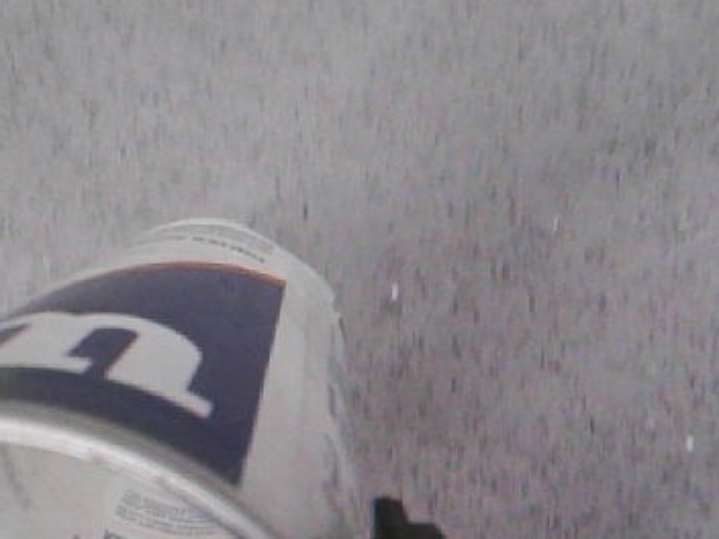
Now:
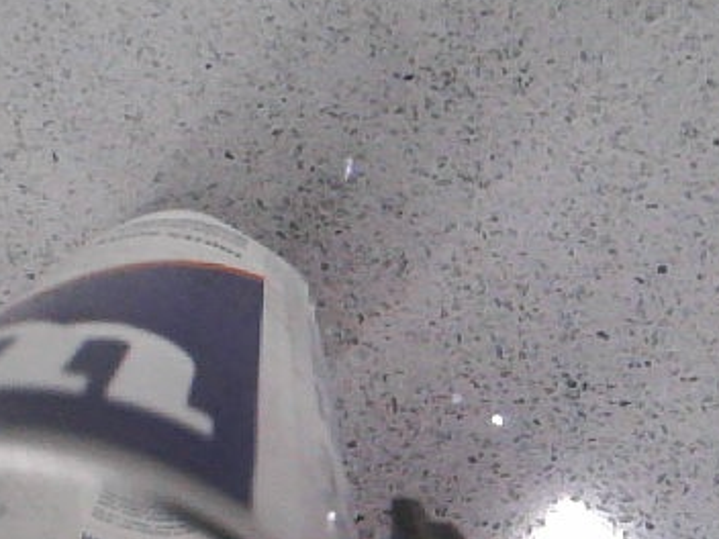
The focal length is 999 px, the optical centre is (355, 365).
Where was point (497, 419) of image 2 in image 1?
[693, 443]
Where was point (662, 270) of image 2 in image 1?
out of view
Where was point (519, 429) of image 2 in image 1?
[714, 453]
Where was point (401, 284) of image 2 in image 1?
[607, 323]
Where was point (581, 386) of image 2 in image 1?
out of view
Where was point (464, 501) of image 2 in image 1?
[661, 514]
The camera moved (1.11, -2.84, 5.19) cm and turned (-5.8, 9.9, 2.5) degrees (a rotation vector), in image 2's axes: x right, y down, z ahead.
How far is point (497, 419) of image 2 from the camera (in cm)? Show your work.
Match in image 1: (693, 443)
Lens distortion: small
Corrected for the turn = (693, 443) rotated by (5.8, -9.9, -2.5) degrees = (510, 330)
Shift in y = 330 - 419 = -89 px
Pixels from centre = 330 - 365 = -35 px
Depth = (focal length * move down - pixels from centre * move ahead) / shift = (999 * (-2.84) - (-35) * 5.19) / (-89) = (-2837.16 - (-181.65)) / (-89) = -2655.51 / (-89) = 29.8 cm
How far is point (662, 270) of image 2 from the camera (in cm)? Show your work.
Match in image 1: out of view, so can't triangulate
Estimated depth ≈ 30.1 cm
